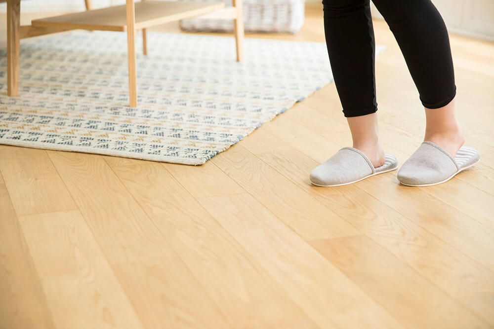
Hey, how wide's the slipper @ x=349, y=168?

0.09 m.

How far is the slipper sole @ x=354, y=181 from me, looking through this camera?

2.23 m.

